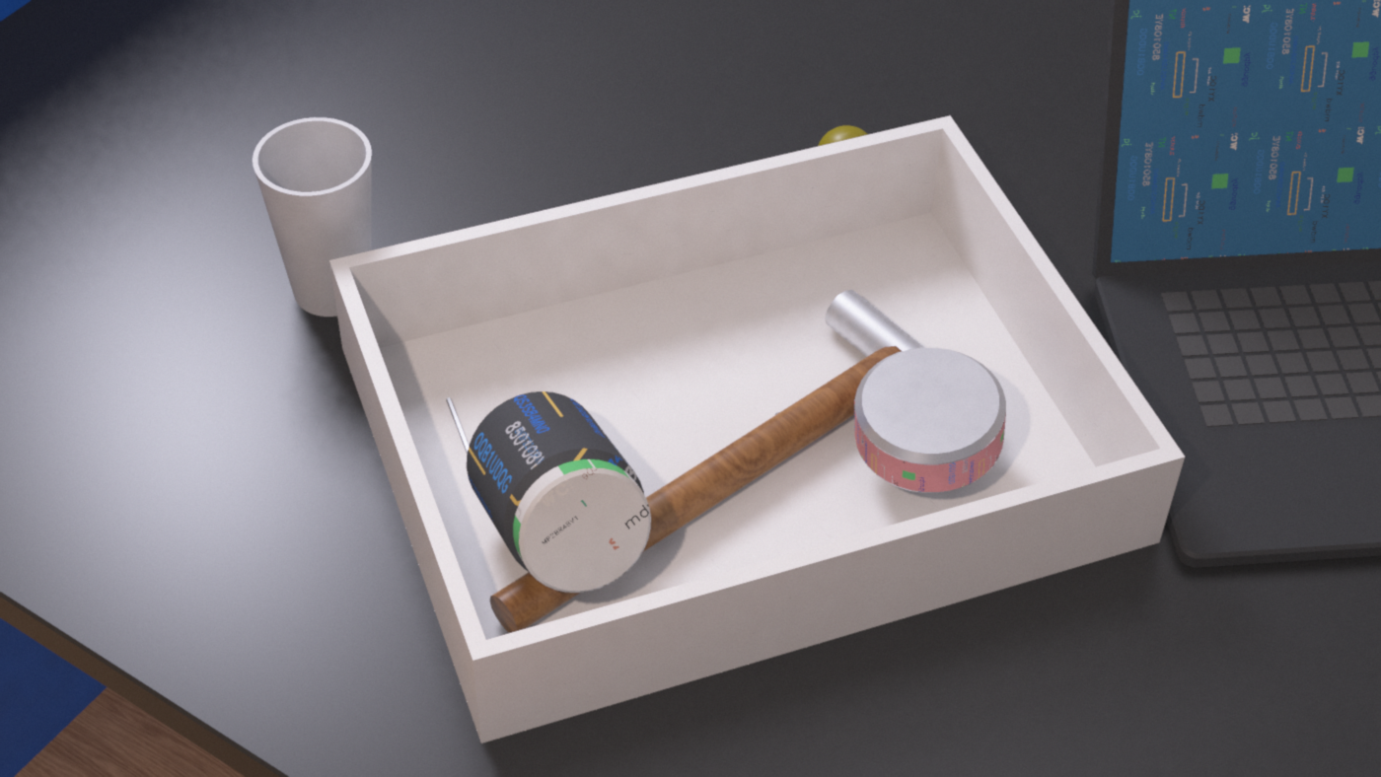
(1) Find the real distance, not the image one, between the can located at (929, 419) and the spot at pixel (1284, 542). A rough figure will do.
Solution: Roughly 21 centimetres.
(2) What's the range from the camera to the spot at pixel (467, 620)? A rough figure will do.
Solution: Roughly 105 centimetres.
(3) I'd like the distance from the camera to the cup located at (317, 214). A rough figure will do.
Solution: Roughly 122 centimetres.
